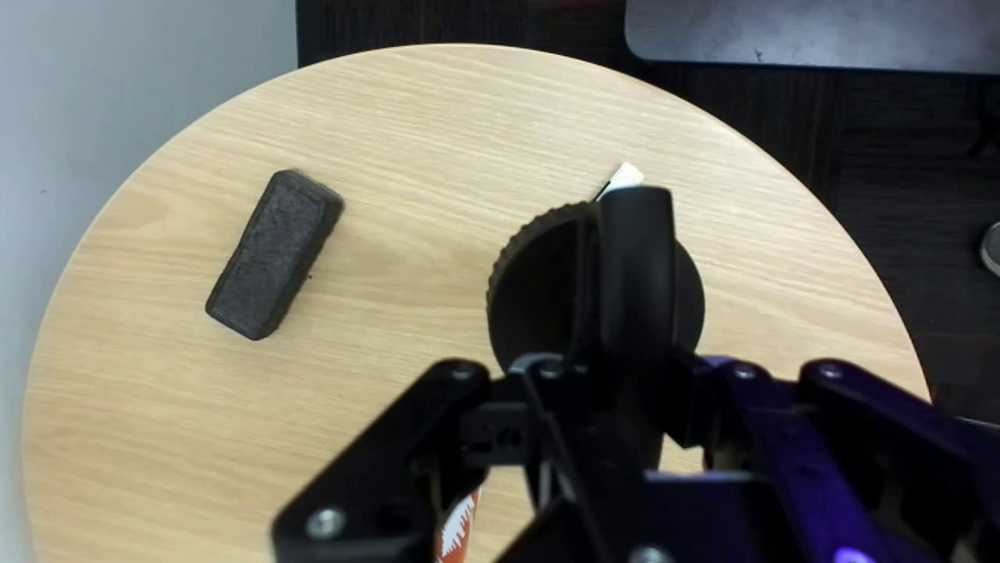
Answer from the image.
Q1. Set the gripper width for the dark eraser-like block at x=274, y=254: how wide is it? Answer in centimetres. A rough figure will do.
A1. Roughly 5 centimetres.

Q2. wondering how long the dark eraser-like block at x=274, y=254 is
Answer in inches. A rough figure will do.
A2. close to 5 inches

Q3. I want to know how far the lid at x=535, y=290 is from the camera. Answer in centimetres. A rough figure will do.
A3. Close to 19 centimetres.

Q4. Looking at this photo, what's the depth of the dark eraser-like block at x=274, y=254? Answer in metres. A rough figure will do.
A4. It's 0.42 metres away.

